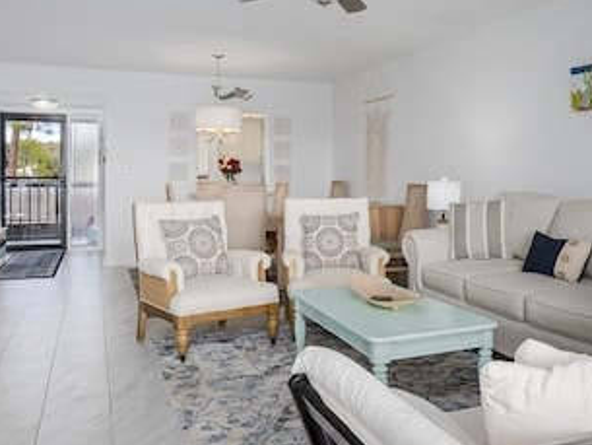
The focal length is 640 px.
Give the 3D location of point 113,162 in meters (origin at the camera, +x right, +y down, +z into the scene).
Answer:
(-2.29, -0.76, 8.41)

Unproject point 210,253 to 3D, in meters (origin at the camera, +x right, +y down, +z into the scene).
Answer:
(-0.59, 0.22, 4.62)

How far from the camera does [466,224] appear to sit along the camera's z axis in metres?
4.63

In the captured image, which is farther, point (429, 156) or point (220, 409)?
point (429, 156)

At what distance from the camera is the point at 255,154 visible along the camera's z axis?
9474 mm

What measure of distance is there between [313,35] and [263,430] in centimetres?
424

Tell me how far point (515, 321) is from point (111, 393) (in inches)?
88.9

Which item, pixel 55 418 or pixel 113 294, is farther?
pixel 113 294

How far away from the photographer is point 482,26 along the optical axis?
5588mm

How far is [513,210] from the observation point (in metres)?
4.63

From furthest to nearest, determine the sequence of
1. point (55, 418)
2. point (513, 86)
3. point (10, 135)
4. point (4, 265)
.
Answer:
1. point (10, 135)
2. point (4, 265)
3. point (513, 86)
4. point (55, 418)

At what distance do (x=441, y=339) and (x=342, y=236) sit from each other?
2.00 m

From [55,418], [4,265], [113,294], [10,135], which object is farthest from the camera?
[10,135]

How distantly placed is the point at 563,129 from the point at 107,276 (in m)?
5.11

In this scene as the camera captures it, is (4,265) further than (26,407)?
Yes

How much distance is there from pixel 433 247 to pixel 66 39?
13.6 ft

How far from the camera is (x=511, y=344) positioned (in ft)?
12.0

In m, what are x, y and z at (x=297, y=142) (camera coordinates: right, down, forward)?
(0.05, -1.12, 9.14)

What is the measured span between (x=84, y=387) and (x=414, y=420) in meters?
2.74

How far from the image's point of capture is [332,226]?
16.0 ft

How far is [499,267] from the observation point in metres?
4.30

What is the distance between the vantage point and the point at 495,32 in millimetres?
5438

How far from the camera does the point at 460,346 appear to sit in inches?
117
